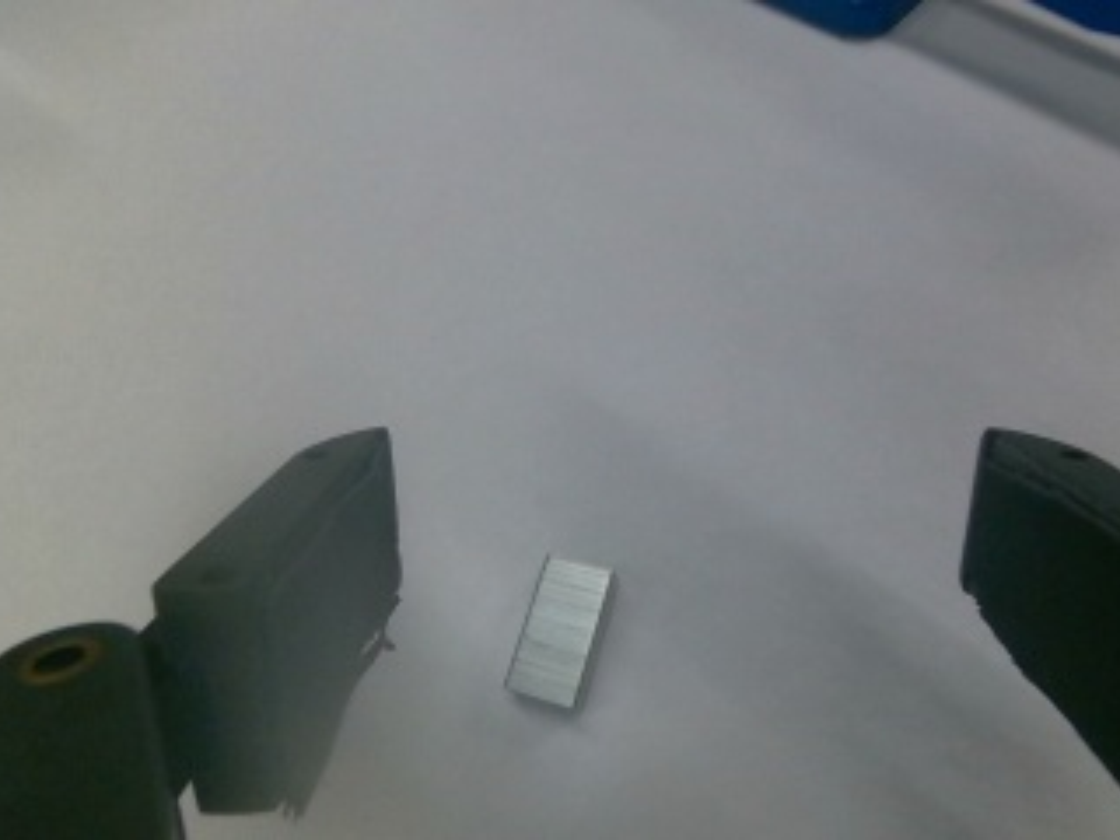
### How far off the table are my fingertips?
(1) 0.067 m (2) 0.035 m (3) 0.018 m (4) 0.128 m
2

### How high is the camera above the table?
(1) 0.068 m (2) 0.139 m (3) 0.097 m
2

